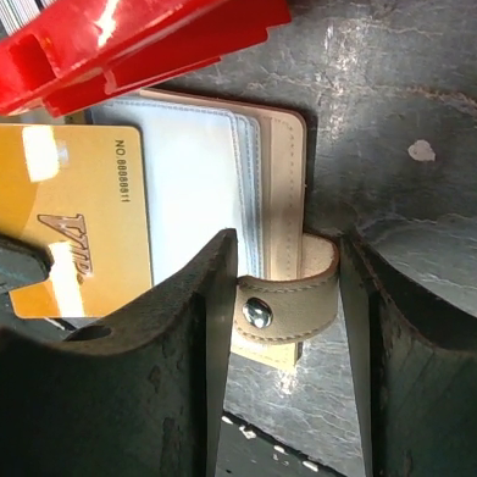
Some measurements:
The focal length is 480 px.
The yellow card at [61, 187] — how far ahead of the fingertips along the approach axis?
About 2.2 cm.
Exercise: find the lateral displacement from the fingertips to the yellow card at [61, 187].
Left by 7.7 cm.
